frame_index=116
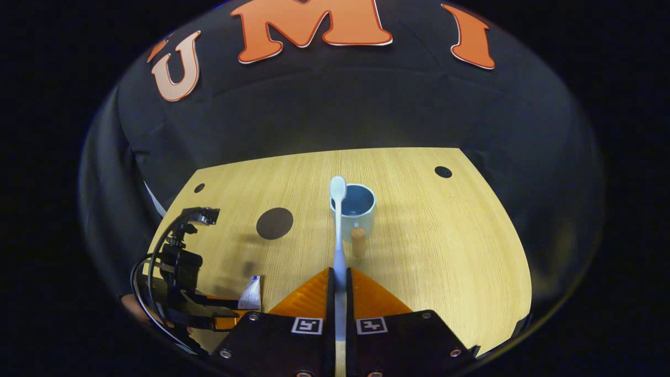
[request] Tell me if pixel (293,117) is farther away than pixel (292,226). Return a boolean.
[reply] true
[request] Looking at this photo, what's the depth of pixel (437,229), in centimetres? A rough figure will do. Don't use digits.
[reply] thirty-two centimetres
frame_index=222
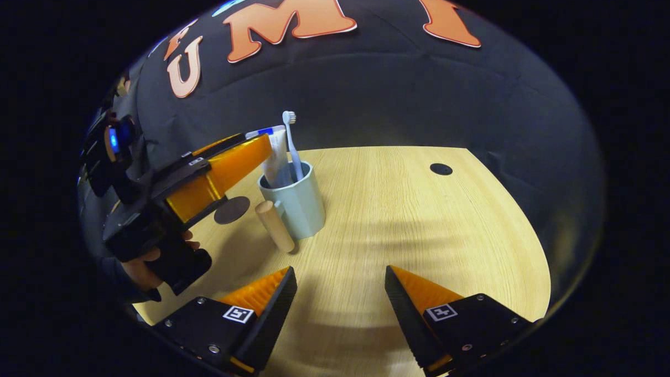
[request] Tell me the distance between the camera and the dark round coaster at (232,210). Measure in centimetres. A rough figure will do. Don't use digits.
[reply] thirty-four centimetres
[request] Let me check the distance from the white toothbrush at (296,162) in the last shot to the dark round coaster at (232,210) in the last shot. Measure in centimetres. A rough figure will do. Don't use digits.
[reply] twenty-two centimetres
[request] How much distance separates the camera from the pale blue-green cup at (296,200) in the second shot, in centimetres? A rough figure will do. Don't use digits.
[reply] twenty-one centimetres
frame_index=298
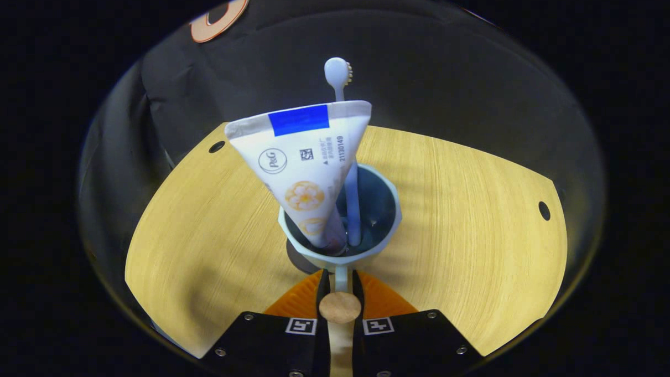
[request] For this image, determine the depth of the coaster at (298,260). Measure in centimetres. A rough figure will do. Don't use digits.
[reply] eighteen centimetres
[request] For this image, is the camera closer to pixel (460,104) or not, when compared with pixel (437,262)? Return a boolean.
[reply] false
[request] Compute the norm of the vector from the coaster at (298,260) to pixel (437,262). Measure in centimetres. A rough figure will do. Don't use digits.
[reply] sixteen centimetres
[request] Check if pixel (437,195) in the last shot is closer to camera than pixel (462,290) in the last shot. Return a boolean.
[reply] false
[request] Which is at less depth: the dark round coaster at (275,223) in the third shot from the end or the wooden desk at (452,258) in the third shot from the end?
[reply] the wooden desk
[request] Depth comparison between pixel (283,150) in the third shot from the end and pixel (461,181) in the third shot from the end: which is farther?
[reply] pixel (283,150) in the third shot from the end
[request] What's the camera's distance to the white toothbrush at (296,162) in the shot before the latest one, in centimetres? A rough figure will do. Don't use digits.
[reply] twenty-four centimetres
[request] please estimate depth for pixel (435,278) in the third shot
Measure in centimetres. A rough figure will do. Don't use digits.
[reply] fifteen centimetres
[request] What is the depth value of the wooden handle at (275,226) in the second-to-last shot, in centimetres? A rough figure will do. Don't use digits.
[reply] eighteen centimetres
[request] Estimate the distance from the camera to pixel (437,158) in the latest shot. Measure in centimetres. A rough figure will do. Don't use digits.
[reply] twenty-seven centimetres
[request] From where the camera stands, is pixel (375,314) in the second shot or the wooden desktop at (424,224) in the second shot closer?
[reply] pixel (375,314) in the second shot
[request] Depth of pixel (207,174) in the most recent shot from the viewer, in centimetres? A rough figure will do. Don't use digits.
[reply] thirty-one centimetres
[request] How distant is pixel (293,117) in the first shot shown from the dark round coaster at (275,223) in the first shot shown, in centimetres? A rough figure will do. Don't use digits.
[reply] thirty-two centimetres
